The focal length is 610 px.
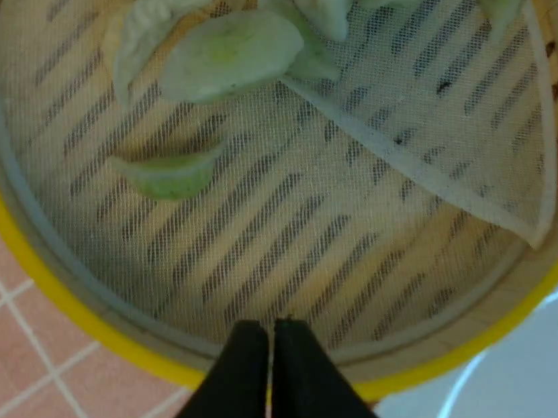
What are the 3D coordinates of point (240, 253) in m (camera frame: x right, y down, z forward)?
(-0.016, 0.019, 0.253)

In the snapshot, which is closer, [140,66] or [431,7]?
[140,66]

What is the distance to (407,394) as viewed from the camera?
0.259 meters

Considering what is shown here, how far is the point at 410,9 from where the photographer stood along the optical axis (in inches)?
10.90

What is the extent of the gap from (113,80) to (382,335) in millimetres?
154

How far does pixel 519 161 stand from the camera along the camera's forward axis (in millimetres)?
266

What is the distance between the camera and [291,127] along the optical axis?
263 millimetres

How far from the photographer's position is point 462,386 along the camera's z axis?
0.275m

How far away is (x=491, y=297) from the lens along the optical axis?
248mm

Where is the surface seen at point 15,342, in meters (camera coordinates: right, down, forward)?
(-0.117, 0.059, 0.266)

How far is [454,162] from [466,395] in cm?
10.6

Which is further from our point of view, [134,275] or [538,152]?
[538,152]

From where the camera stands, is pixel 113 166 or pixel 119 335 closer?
pixel 119 335

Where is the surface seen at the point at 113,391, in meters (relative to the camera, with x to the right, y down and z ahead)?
(-0.074, 0.082, 0.268)

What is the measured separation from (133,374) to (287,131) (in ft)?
0.419

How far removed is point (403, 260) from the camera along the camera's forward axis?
10.30 inches

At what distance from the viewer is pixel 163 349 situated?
21.1 centimetres

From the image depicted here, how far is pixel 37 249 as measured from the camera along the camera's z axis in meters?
0.206

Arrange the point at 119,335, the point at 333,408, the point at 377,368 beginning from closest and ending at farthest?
the point at 333,408 < the point at 119,335 < the point at 377,368

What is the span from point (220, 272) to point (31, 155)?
88mm

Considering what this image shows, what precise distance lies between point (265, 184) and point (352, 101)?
0.052m

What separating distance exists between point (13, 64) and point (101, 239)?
7.7 centimetres

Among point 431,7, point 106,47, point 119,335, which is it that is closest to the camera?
point 119,335
